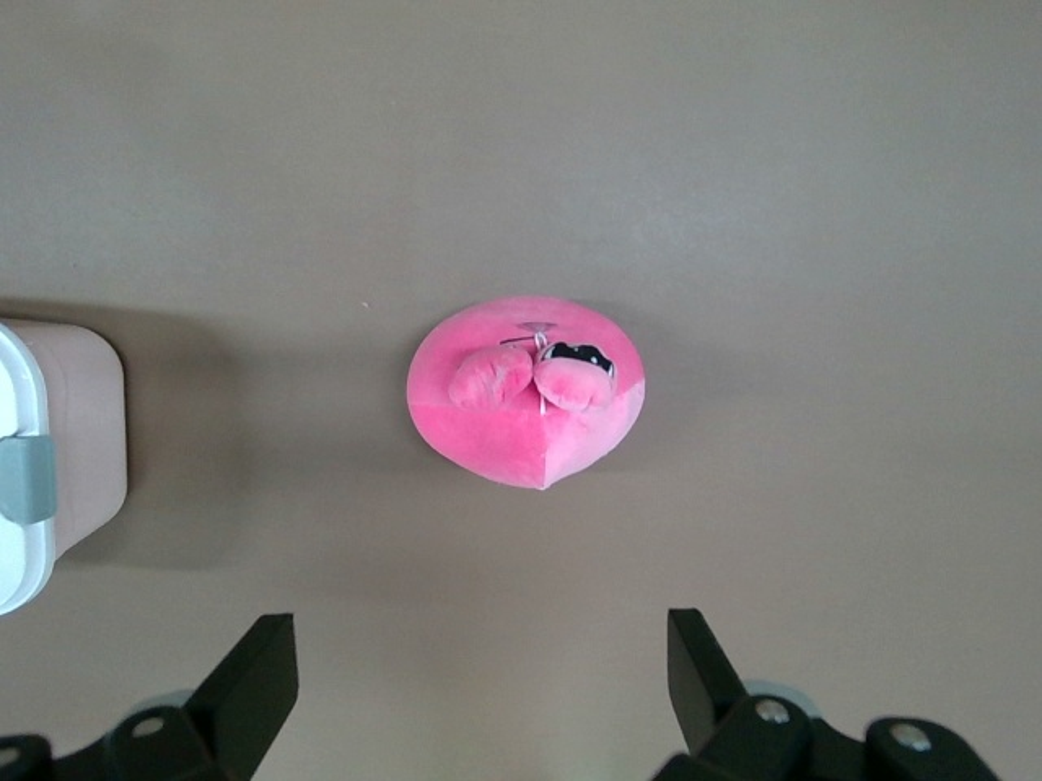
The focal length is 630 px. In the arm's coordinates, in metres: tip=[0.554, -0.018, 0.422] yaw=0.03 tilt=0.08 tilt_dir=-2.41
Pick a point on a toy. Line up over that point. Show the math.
Toy: at (526, 386)
Going straight down, the gripper lands at: (529, 415)
Gap right in the image ≈ 0.000 m
Gap up in the image ≈ 0.023 m
Image right, in the arm's axes = (cos(yaw), sin(yaw)) = (cos(0.03), sin(0.03)) = (1.000, 0.030)
Image up, in the arm's axes = (-sin(yaw), cos(yaw)) = (-0.030, 1.000)
Move = gap right × image right + gap up × image up = 0.000 × (1.000, 0.030) + 0.023 × (-0.030, 1.000) = (-0.001, 0.023) m
New position = tip + move = (0.554, -0.018) + (-0.001, 0.023) = (0.553, 0.005) m
Length of the move = √((-0.001)² + 0.023²) = 0.023 m
Lined up to begin with (within 0.02 m)? 0.023 ≥ 0.02, so no
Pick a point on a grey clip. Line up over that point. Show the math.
Grey clip: at (26, 456)
Going straight down, the gripper lands at: (529, 415)
Gap right in the image ≈ -0.347 m
Gap up in the image ≈ -0.024 m
Image right, in the arm's axes = (cos(yaw), sin(yaw)) = (cos(0.03), sin(0.03)) = (1.000, 0.030)
Image up, in the arm's axes = (-sin(yaw), cos(yaw)) = (-0.030, 1.000)
Move = gap right × image right + gap up × image up = -0.347 × (1.000, 0.030) + (-0.024) × (-0.030, 1.000) = (-0.346, -0.034) m
New position = tip + move = (0.554, -0.018) + (-0.346, -0.034) = (0.208, -0.052) m
Length of the move = √((-0.346)² + (-0.034)²) = 0.348 m
Lined up to begin with (within 0.02 m)? 0.348 ≥ 0.02, so no
